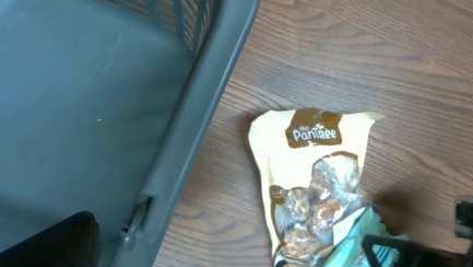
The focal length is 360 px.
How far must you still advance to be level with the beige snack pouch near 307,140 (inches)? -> 10.8
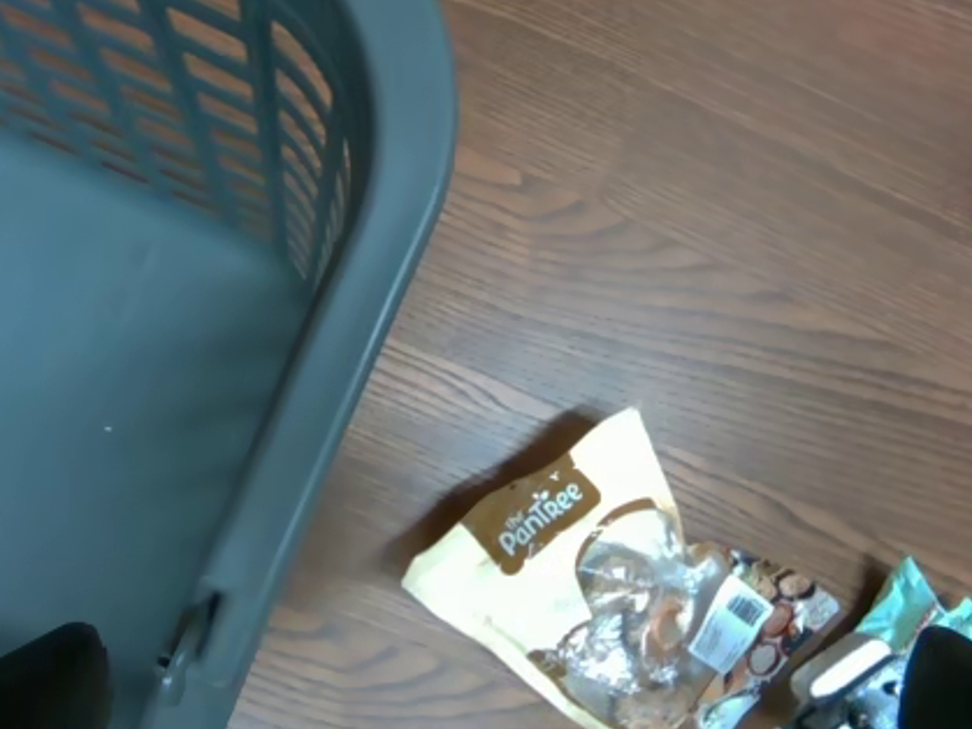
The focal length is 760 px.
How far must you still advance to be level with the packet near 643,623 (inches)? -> 9.9
